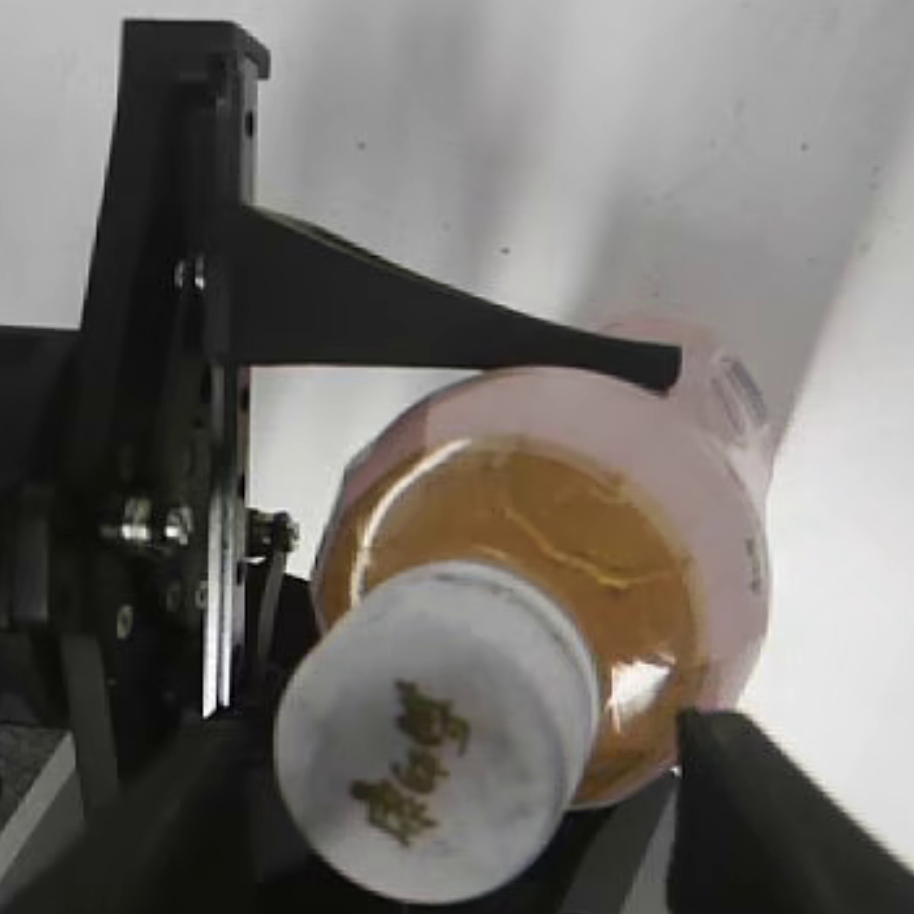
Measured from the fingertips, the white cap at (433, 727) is 0.3 inches away.
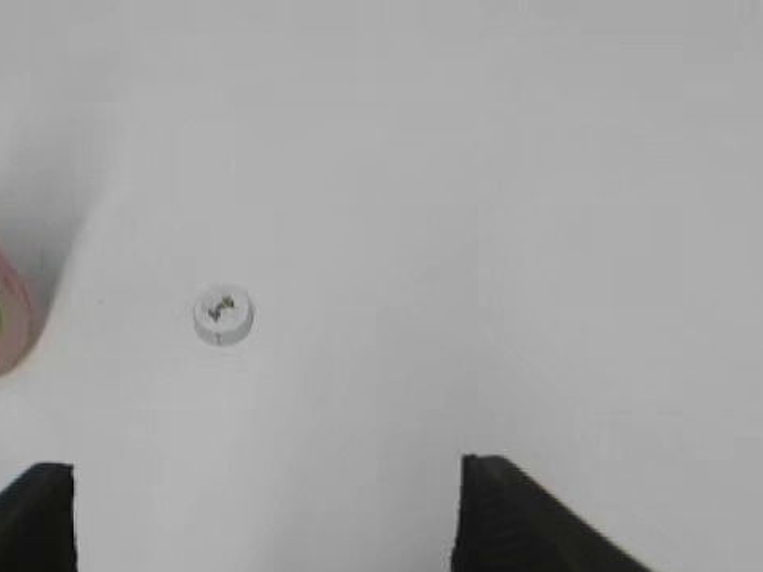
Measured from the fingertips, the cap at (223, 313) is 11.0 inches away.
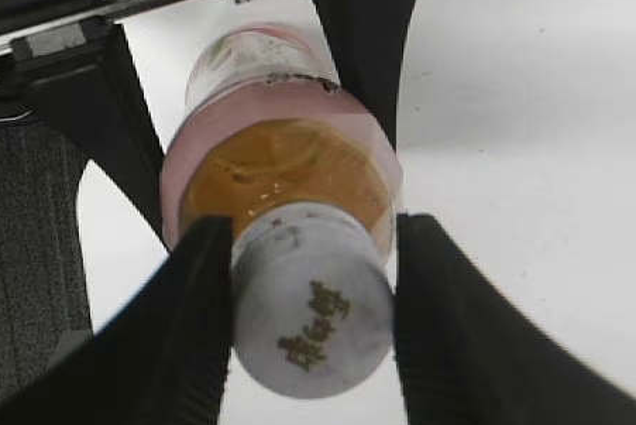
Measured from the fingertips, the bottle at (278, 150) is 1.5 inches away.
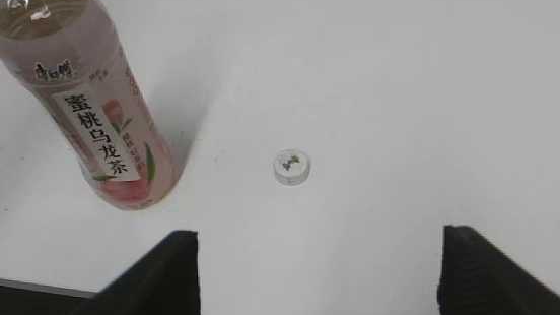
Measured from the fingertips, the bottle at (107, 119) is 9.3 inches away.
